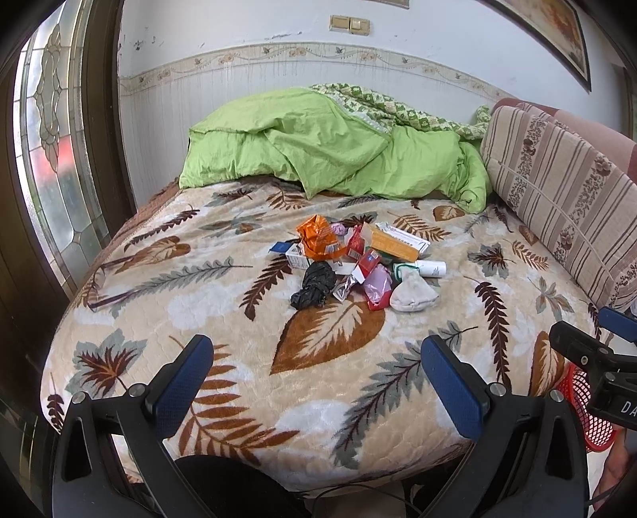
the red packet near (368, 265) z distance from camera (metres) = 0.360
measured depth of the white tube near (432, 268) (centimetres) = 40.7
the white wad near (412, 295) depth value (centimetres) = 34.0
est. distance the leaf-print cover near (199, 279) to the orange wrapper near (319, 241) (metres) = 0.210
